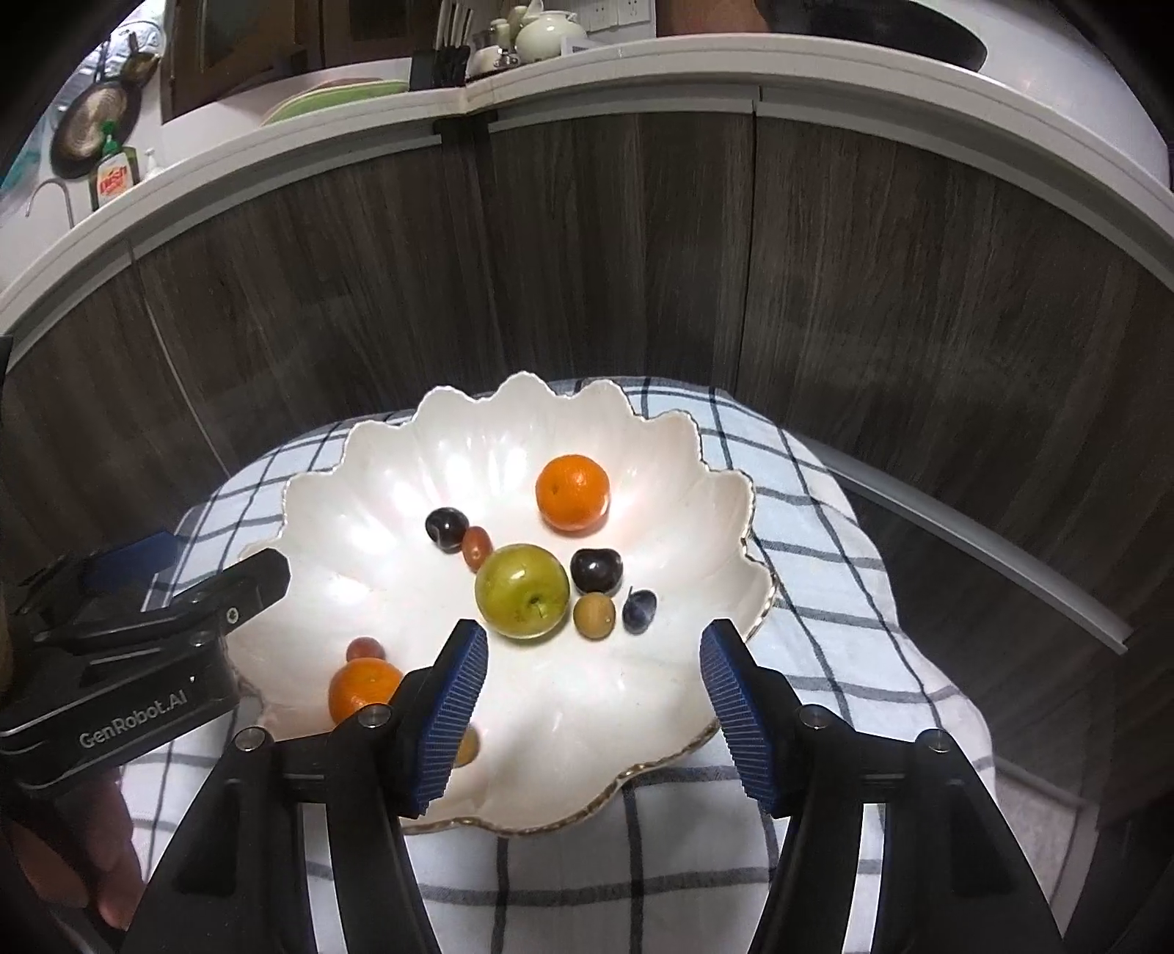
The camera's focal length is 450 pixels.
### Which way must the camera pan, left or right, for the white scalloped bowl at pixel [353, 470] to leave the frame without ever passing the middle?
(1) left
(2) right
2

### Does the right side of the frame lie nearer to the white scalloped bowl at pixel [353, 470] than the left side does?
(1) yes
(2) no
2

